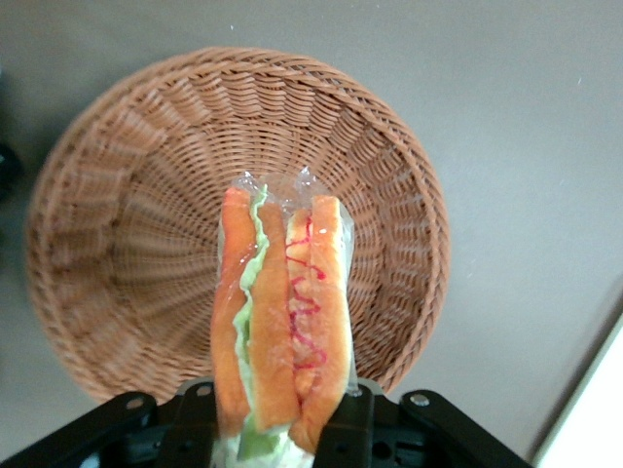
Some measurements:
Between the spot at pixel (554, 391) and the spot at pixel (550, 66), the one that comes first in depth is the spot at pixel (550, 66).
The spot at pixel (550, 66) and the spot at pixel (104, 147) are 360 millimeters apart.
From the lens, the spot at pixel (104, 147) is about 244 millimeters away.
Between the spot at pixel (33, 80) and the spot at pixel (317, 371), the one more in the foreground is the spot at pixel (317, 371).
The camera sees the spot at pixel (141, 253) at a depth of 290 millimeters.
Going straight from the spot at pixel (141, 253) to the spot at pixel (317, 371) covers 229 millimeters.
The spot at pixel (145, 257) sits 290 millimeters from the camera.
